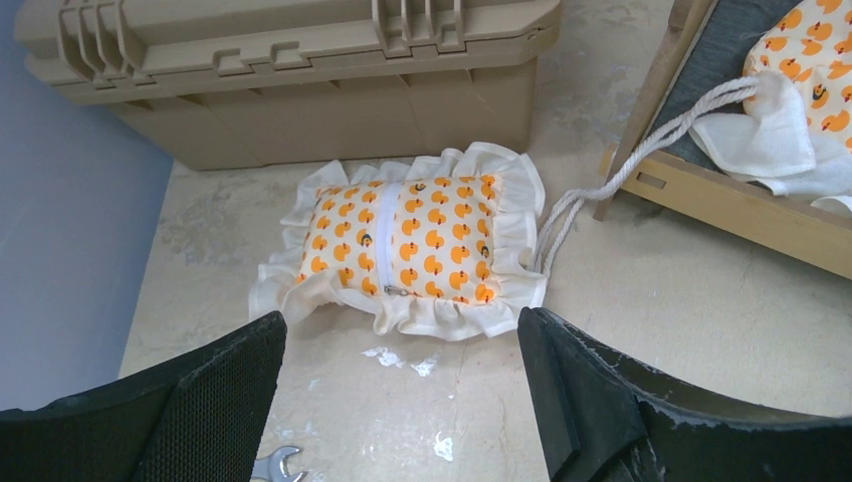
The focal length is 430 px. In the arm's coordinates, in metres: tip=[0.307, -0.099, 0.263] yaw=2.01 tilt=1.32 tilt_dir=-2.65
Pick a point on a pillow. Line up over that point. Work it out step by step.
Pillow: at (409, 236)
Where the gripper would land: (478, 405)
Error right in the picture ≈ -0.047 m
Error up in the picture ≈ 0.130 m
Picture right, in the arm's axes = (cos(yaw), sin(yaw)) = (cos(2.01), sin(2.01)) = (-0.425, 0.905)
Picture up, in the arm's axes = (-sin(yaw), cos(yaw)) = (-0.905, -0.425)
Move = error right · picture right + error up · picture up = -0.047 · (-0.425, 0.905) + 0.130 · (-0.905, -0.425) = (-0.098, -0.098) m
Goal = tip + move = (0.307, -0.099) + (-0.098, -0.098) = (0.209, -0.197) m
Distance to move = √((-0.098)² + (-0.098)²) = 0.139 m
Already lined up (within 0.02 m)? 0.139 ≥ 0.02, so no
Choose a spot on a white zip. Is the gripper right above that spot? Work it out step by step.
White zip: at (389, 201)
Where the gripper would land: (478, 405)
Error right in the picture ≈ -0.067 m
Error up in the picture ≈ 0.167 m
Picture right, in the arm's axes = (cos(yaw), sin(yaw)) = (cos(2.01), sin(2.01)) = (-0.425, 0.905)
Picture up, in the arm's axes = (-sin(yaw), cos(yaw)) = (-0.905, -0.425)
Move = error right · picture right + error up · picture up = -0.067 · (-0.425, 0.905) + 0.167 · (-0.905, -0.425) = (-0.123, -0.132) m
Goal = tip + move = (0.307, -0.099) + (-0.123, -0.132) = (0.184, -0.231) m
Distance to move = √((-0.123)² + (-0.132)²) = 0.180 m
Lined up (within 0.02 m)? 0.180 ≥ 0.02, so no
